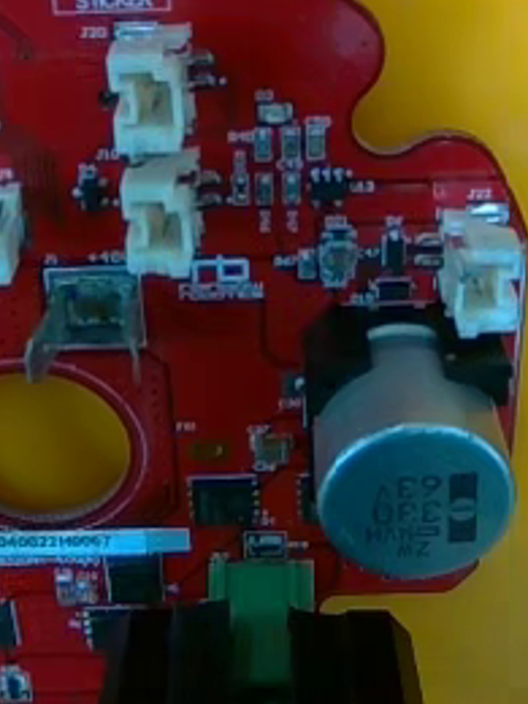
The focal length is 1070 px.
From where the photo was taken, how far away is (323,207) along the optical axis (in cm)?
8.9

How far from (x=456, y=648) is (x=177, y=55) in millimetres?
74

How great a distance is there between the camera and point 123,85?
80 mm

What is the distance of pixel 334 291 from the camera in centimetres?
9.3

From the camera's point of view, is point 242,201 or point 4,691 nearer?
point 242,201

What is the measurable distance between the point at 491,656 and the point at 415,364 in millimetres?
50

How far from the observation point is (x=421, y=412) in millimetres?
80

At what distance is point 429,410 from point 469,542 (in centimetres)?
1.1

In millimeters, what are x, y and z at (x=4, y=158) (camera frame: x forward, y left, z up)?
(87, 22, 16)

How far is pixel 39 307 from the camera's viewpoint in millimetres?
95

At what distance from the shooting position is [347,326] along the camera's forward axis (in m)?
0.090

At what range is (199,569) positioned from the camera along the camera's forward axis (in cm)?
11.1

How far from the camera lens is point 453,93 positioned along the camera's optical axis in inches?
3.74

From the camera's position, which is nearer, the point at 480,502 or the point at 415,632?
the point at 480,502

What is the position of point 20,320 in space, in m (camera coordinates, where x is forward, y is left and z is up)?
(0.096, 0.022, 0.003)

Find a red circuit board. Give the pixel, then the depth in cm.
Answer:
(50,280), 9.3 cm
